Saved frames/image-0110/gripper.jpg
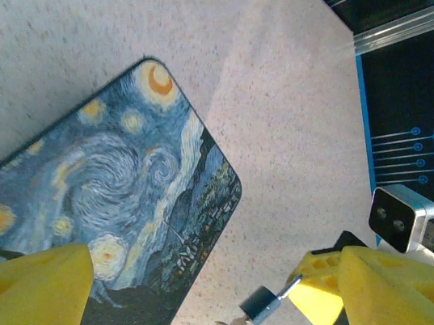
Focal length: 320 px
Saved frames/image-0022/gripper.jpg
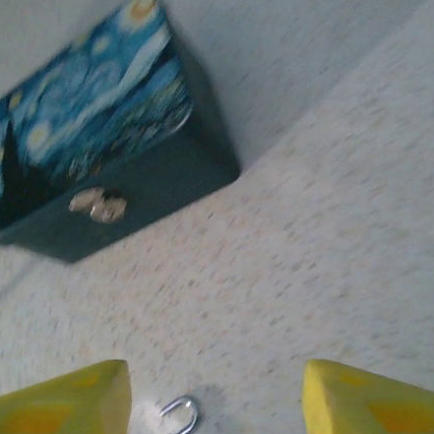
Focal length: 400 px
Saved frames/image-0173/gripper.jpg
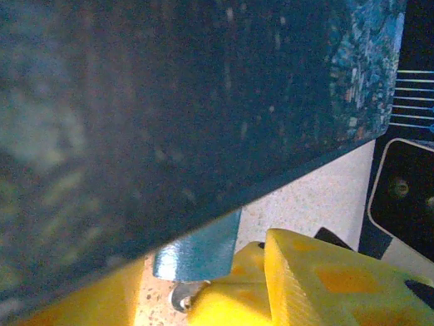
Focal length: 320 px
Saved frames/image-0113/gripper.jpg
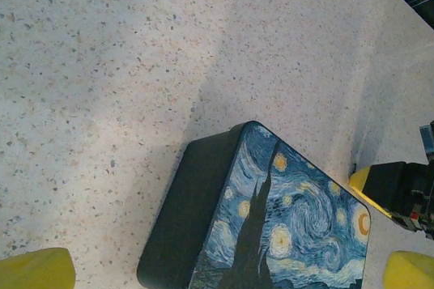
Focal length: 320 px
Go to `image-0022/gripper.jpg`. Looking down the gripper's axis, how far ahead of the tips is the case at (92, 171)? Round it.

Approx. 0.16 m

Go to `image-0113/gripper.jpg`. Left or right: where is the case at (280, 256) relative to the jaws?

Right

